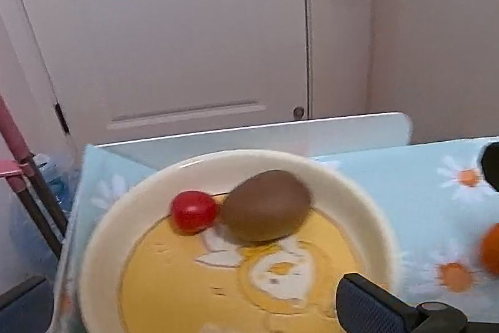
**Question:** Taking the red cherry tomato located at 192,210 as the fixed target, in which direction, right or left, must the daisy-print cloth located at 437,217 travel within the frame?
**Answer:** left

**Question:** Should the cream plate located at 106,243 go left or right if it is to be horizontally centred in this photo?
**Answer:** right

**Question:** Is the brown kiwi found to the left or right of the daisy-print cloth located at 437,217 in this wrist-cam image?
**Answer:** left

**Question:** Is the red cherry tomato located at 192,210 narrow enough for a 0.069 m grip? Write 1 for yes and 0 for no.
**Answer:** 1

